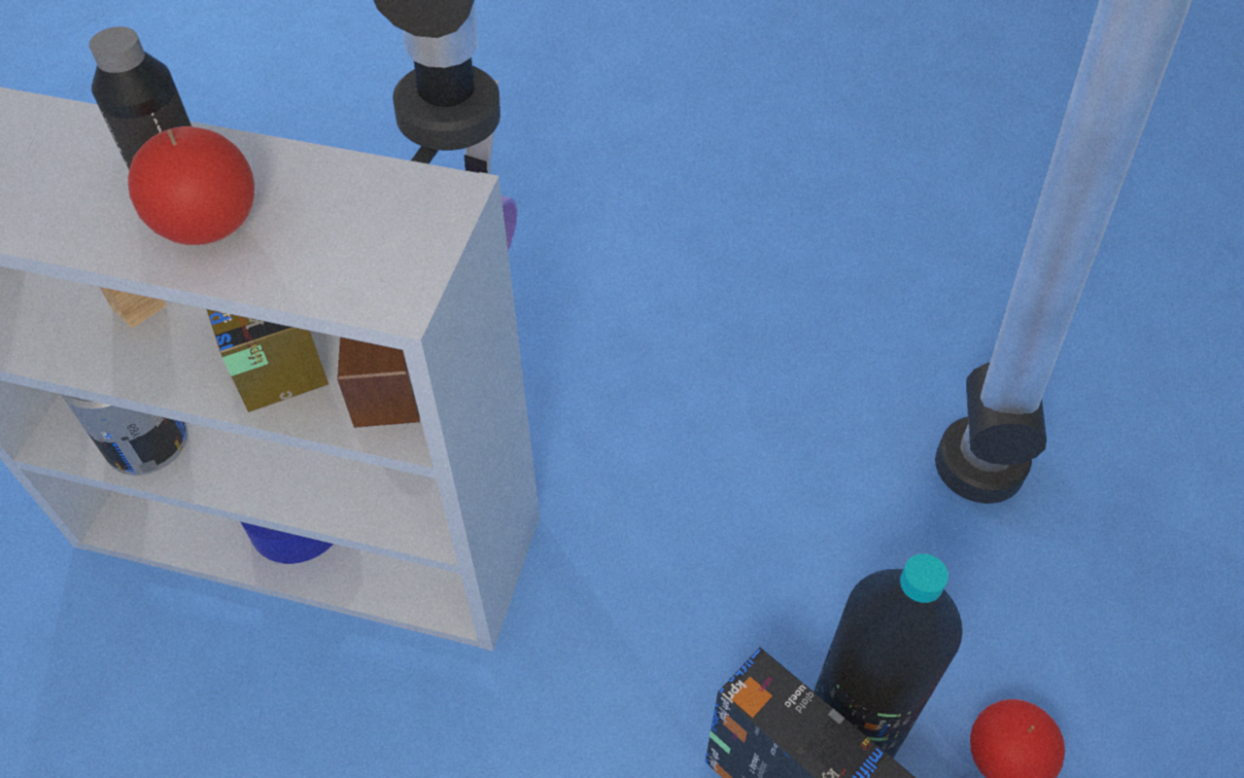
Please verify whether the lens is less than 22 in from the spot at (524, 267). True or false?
false
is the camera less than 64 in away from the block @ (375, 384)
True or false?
true
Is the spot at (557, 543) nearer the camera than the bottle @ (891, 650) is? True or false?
false
